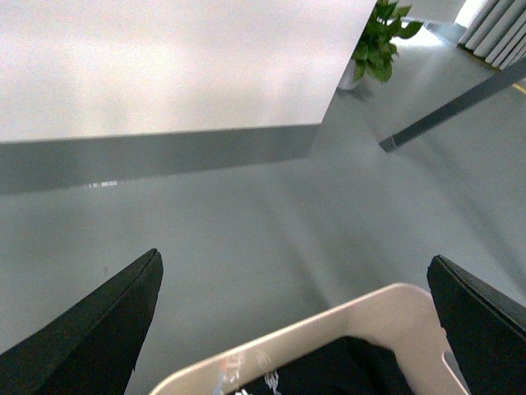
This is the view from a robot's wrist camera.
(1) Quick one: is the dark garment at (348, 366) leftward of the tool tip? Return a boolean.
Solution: false
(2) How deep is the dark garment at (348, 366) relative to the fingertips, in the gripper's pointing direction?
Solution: around 18.0 centimetres
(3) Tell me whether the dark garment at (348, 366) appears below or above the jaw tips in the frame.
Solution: below
